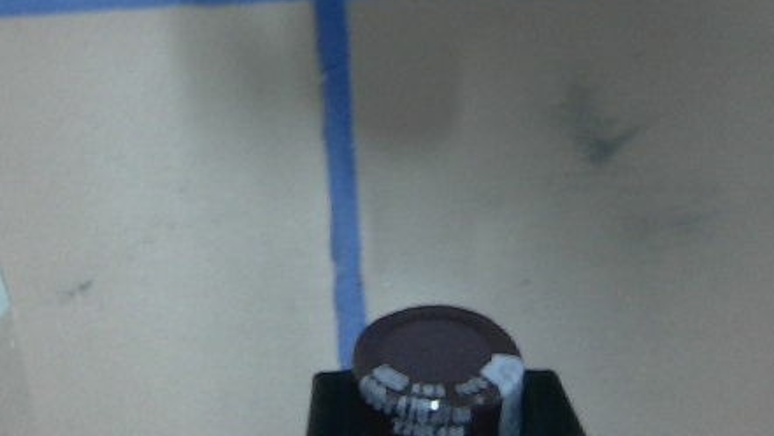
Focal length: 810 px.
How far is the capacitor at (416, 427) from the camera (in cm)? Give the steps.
Real size: about 2.8 cm
Edge pixels: (360, 427), (520, 427)
Size in the image = 520 - 360 = 160 px
Depth = focal length * real size / size in the image = 810 * 2.8 / 160 = 14.2 cm
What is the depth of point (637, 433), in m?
0.256
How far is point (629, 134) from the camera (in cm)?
22.5
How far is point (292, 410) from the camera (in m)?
0.251
